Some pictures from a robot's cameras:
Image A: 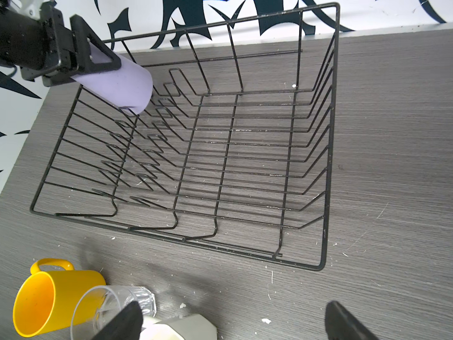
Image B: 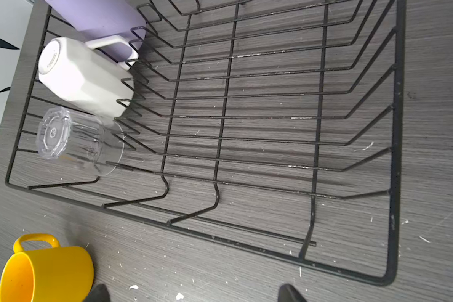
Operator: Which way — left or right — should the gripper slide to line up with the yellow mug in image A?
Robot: left
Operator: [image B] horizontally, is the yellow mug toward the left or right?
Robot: left
